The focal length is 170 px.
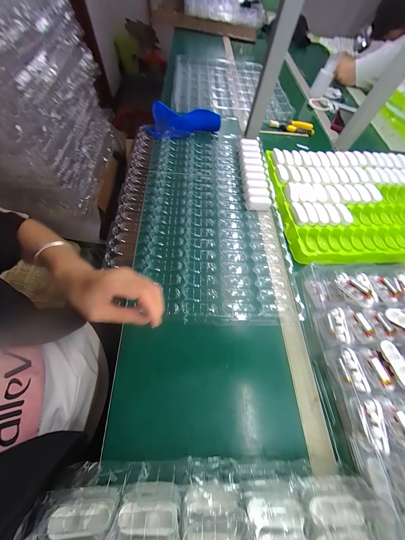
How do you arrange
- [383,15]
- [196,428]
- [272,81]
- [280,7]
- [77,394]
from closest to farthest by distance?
[196,428] → [77,394] → [280,7] → [272,81] → [383,15]

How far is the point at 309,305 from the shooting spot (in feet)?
1.21

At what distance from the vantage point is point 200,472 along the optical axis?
0.23 meters

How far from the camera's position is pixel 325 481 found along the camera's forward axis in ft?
0.73

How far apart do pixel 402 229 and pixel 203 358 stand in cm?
59.0

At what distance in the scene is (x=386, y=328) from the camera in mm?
309

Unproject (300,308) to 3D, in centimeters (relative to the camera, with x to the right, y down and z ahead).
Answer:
(18.6, 7.3, 32.9)

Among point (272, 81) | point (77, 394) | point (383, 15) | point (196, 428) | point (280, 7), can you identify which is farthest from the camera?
point (383, 15)

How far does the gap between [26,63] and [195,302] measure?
80.3cm

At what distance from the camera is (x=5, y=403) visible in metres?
0.20

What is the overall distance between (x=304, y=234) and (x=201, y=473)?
486 mm

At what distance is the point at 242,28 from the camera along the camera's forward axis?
99.5 cm

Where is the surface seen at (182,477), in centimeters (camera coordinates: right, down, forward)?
(-2.6, 26.7, 22.3)

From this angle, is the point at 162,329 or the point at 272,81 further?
the point at 272,81

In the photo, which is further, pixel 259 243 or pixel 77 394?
pixel 259 243

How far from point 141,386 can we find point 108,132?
1.23m

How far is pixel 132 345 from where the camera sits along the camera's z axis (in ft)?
1.01

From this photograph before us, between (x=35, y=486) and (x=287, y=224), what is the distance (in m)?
0.56

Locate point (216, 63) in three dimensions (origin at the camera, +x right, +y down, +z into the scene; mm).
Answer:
(64, -952, 802)

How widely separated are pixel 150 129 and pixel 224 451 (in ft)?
2.65

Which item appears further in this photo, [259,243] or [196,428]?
[259,243]

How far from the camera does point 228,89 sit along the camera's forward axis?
0.72m

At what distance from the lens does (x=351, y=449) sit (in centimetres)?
25.6
